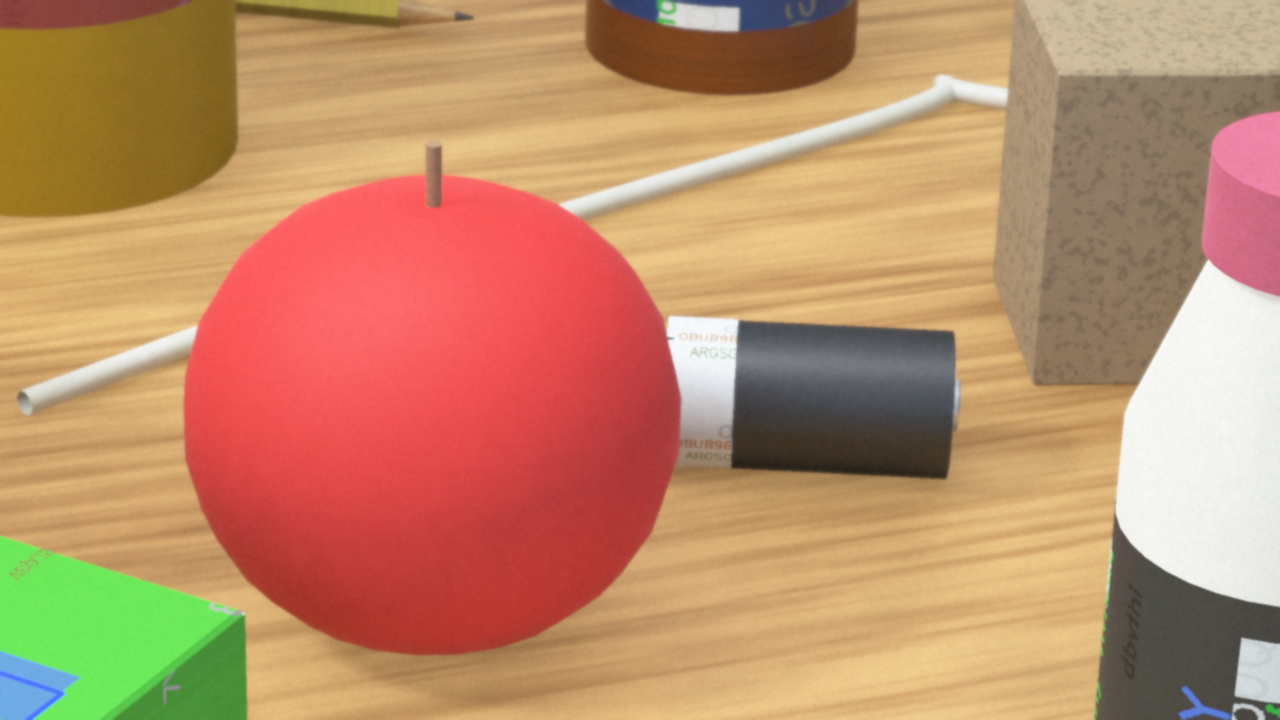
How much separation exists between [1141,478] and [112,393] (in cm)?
25.4

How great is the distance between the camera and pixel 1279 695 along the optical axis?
467mm

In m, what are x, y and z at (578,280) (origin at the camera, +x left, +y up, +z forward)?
(0.009, 0.012, 0.564)

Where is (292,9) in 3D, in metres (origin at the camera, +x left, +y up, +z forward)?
(0.078, 0.078, 0.829)

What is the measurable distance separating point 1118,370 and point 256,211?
0.178 metres

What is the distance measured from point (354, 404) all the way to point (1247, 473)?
0.149m

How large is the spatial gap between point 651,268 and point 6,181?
5.06 inches

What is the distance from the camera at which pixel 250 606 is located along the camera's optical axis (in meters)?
0.602

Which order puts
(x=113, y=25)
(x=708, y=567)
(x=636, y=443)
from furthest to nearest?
1. (x=113, y=25)
2. (x=708, y=567)
3. (x=636, y=443)

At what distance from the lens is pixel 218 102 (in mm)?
750

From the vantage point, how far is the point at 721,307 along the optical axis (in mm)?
707

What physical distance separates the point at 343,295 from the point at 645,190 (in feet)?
0.650

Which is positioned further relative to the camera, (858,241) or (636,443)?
(858,241)

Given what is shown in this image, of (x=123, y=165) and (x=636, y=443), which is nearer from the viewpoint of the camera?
(x=636, y=443)

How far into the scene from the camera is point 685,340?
0.637 metres

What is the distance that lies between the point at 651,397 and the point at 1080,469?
114 mm

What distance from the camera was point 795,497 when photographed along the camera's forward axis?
0.641 m

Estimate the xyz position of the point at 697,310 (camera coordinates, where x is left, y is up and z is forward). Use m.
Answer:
(-0.011, 0.009, 0.705)

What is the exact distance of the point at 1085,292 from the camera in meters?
0.672

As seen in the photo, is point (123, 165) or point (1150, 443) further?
point (123, 165)

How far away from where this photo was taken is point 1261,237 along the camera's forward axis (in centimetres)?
45.1

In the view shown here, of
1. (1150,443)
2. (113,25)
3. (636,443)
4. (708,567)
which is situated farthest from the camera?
(113,25)

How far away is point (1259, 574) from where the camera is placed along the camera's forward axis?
18.14 inches
